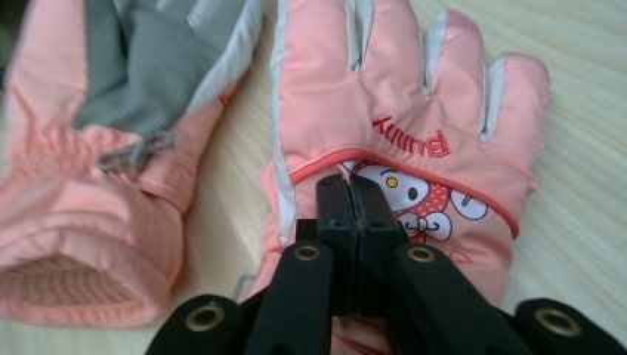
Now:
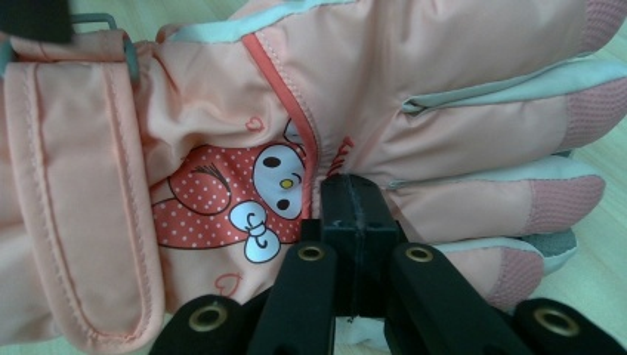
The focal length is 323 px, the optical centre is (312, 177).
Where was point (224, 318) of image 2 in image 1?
on the gripper
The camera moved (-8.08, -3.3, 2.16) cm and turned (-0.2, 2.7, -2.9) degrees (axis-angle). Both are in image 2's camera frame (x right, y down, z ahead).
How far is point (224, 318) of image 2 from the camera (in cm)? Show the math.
Same point in image 1: it moves with the camera, so can't triangulate
Depth ≈ 5.4 cm
